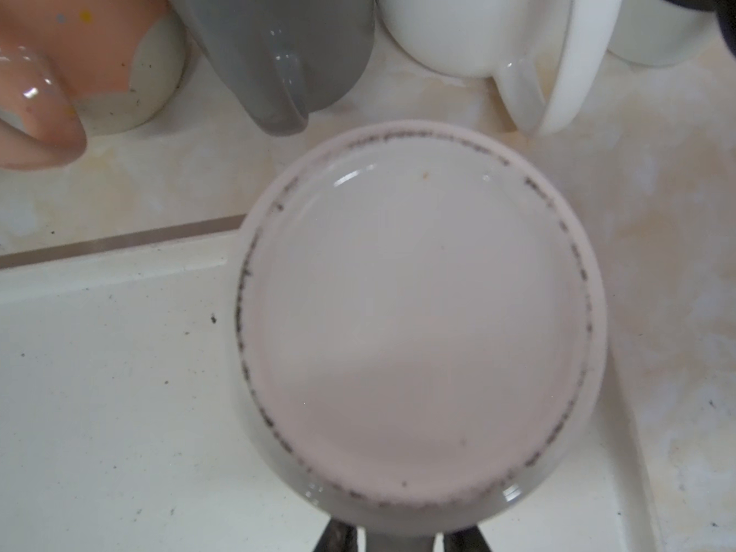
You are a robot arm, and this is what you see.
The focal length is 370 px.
If a vertical line is drawn on the image halfway between the white mug seen at (469, 37) and the orange mug seen at (64, 62), is the white mug seen at (469, 37) to its right or left?
Answer:
right
If the picture loses rows of pixels from its top, does the white mug seen at (469, 37) outlast the mug handle seen at (539, 121)?
Answer:
no
Which direction, right or left, in the image should the white mug seen at (469, 37) be carried to place it onto the orange mug seen at (64, 62)?
Answer:
left
Taking image rows numbered from the bottom, is the row of the white mug seen at (469, 37) minus the row of the mug handle seen at (539, 121) negative or positive?
Answer:
positive
